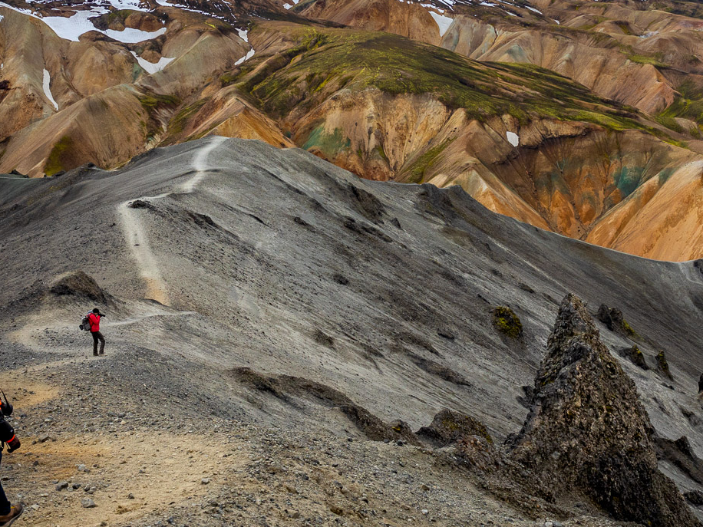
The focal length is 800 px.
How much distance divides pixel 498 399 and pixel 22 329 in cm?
1752

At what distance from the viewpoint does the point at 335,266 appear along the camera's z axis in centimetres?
3866

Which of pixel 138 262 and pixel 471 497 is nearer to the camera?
pixel 471 497

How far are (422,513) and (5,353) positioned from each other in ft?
34.9

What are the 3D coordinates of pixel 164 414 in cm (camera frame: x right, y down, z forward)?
(-334, 280, 1518)

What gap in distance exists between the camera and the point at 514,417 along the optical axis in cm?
2962

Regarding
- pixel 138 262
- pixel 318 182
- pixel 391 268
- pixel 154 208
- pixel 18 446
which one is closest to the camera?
pixel 18 446

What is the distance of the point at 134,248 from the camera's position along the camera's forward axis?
2985 cm

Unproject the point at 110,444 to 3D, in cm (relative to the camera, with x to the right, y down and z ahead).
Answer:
(-382, 296, 1353)

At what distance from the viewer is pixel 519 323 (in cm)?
4372

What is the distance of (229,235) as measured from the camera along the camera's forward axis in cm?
3474

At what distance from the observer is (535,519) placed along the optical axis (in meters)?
13.9

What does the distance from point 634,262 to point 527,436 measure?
5466 cm

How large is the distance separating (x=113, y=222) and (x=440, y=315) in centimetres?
1548

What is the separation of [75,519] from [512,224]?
59.6 metres

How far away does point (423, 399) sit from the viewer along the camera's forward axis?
1045 inches

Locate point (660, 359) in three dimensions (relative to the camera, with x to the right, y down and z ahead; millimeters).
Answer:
(19185, 5902, 47008)

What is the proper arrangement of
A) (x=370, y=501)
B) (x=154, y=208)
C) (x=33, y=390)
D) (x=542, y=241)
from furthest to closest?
(x=542, y=241)
(x=154, y=208)
(x=33, y=390)
(x=370, y=501)

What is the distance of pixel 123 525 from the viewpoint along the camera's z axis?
10.3 m

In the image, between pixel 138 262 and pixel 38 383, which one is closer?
pixel 38 383

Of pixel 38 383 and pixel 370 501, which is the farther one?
pixel 38 383

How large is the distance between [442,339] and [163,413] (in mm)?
22604

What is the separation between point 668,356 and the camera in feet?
173
